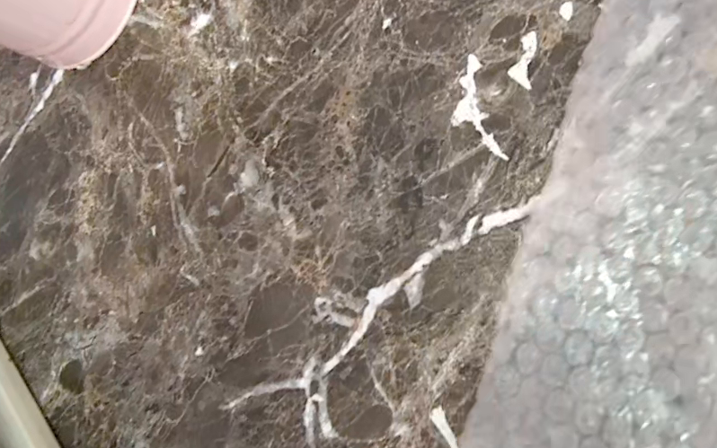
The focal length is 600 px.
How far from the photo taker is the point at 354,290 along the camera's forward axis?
256mm

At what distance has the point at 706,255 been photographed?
183mm

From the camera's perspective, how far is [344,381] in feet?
0.83

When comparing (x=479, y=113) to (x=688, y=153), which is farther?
(x=479, y=113)

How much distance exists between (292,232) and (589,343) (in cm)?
13.6

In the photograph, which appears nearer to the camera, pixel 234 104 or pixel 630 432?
pixel 630 432

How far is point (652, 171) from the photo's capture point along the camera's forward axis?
0.642 feet

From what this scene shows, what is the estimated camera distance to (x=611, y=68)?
20.8 centimetres

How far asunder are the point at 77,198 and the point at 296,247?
0.449 ft

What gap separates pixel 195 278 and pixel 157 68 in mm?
102

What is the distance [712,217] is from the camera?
0.18m

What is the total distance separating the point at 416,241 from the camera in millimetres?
243

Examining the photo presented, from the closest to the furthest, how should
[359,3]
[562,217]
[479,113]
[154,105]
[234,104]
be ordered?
[562,217] → [479,113] → [359,3] → [234,104] → [154,105]

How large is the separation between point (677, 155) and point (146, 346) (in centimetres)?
24.9

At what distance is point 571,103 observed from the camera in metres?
0.21

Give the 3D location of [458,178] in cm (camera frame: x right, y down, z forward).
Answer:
(4.0, -1.7, 23.6)

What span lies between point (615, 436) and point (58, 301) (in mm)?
281

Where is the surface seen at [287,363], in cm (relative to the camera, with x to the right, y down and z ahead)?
(-2.7, 5.6, 26.9)

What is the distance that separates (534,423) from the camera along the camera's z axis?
20.9 centimetres

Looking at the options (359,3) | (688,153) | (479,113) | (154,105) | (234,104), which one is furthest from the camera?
(154,105)

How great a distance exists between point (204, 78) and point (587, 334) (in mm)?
212

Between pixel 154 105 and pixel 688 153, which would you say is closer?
pixel 688 153

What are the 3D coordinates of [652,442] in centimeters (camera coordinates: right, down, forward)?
(9.8, 6.9, 18.6)
